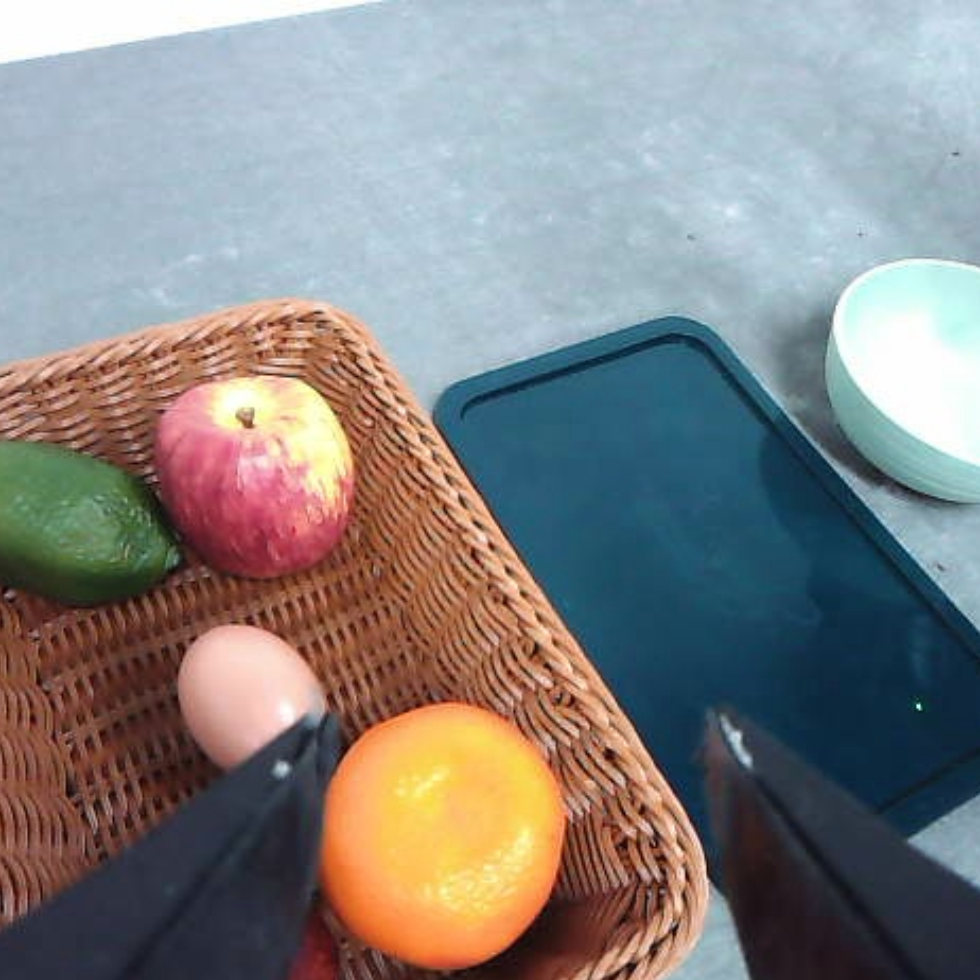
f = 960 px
Looking at a see-through print of this image from the printed side, is the egg located at (x=249, y=688) to the right or left of the orange located at (x=442, y=836)?
Left.
To avoid crossing, the arm entering from the image's right edge should take which object, the red apple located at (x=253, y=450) or the orange located at (x=442, y=836)?
The orange.
Moving sideways, through which edge could the red apple leave the frame after the shorter trip: right or left?
Left.
If the basket located at (x=45, y=747) were slid sideways to the nearer side edge of the photo, which edge would it reach, right or left?
Left.
Scanning this photo from top to bottom, which of the orange located at (x=442, y=836) or the red apple do you reach last?
The orange.
Suppose the image is a map with north at the top. Is the orange located at (x=442, y=836) north of the red apple?
No.
